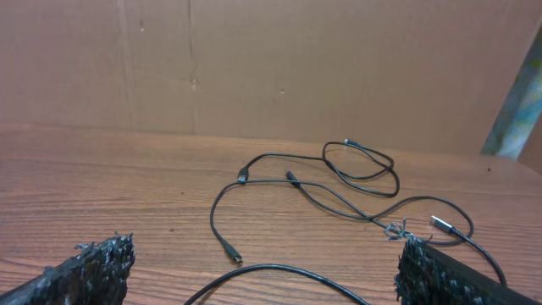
The front-to-back separation from point <136, 241> back to point <158, 37> is 22 centimeters.
Point <218, 141> has a depth from the camera of 62 centimeters.
Point <395, 142> has a depth from the camera of 63 centimeters.
The distance separating point <136, 241> and point <313, 163> is roughly 34 centimeters.
In this photo, of point <370, 146> and point <368, 15>, the more distant one is point <370, 146>.
Point <313, 163> sits 54 centimeters from the camera.
